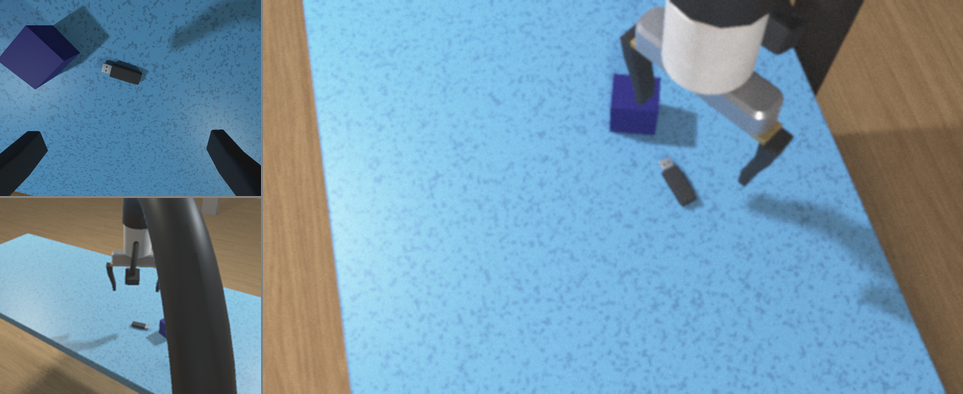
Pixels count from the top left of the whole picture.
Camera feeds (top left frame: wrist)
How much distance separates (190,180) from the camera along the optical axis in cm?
30.4

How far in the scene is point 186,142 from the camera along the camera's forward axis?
256 mm

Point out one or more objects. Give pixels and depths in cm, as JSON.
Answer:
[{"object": "USB stick", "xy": [122, 73], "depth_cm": 19.1}, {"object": "block", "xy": [38, 54], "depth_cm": 14.8}]

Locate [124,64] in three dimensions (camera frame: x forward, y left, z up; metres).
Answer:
(0.197, 0.007, 0.044)

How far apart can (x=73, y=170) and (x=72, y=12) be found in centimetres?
27.1

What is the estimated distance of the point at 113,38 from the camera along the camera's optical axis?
7.18 inches

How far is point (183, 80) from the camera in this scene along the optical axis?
0.667ft

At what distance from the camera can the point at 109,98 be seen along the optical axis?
0.723ft

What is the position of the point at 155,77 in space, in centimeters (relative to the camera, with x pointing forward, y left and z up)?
(20.3, -3.6, 2.9)

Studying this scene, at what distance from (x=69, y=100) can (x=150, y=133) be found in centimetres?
13.9

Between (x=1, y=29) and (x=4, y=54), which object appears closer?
(x=4, y=54)

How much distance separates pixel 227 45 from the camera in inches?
7.05

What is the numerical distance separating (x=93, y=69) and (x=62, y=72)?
0.136 feet

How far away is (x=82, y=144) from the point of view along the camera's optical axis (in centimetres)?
26.3

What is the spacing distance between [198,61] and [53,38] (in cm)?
17.7

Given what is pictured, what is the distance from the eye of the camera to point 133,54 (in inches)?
7.50

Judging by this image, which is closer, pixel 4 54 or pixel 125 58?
pixel 4 54
